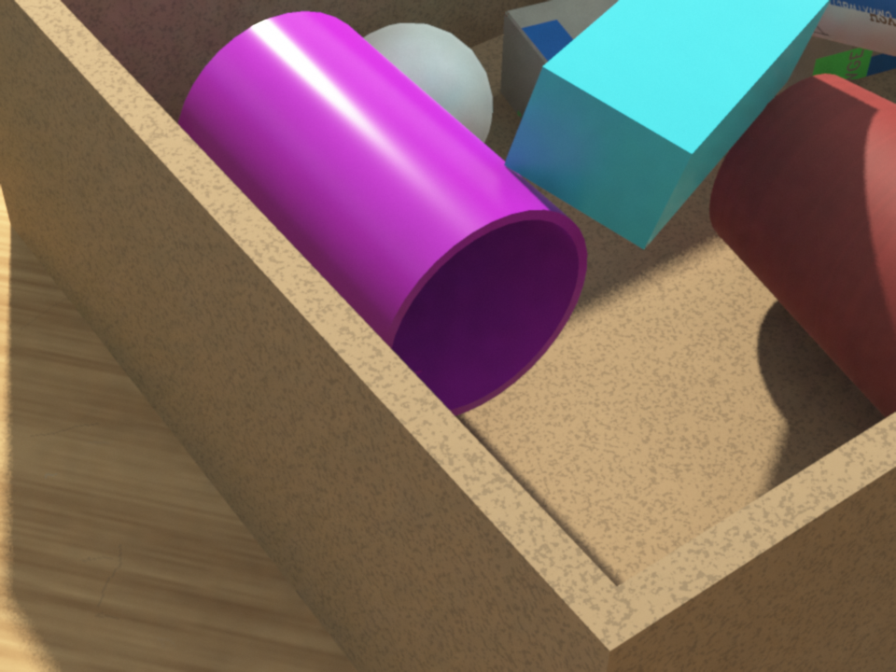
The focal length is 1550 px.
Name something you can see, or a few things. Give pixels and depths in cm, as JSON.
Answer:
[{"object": "block", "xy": [655, 103], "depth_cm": 38.5}]

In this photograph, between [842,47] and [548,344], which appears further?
[842,47]

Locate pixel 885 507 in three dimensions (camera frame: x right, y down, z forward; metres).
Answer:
(0.089, 0.035, 0.315)

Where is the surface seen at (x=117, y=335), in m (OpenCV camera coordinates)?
(-0.100, 0.000, 0.469)

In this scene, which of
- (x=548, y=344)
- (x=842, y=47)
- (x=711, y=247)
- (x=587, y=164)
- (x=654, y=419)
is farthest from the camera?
(x=842, y=47)

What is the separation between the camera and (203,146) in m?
0.430

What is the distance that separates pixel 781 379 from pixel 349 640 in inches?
6.45

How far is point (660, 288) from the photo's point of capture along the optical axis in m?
0.506

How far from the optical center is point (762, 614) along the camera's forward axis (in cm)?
30.9

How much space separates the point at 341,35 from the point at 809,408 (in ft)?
0.589

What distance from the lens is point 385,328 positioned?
14.95 inches

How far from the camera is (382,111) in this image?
16.04 inches

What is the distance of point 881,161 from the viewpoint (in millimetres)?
431

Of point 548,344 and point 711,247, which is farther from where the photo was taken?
point 711,247

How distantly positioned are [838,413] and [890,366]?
53mm

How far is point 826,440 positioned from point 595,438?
6.9cm

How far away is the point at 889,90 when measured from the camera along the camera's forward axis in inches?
22.95

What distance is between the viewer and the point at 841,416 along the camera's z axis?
469mm
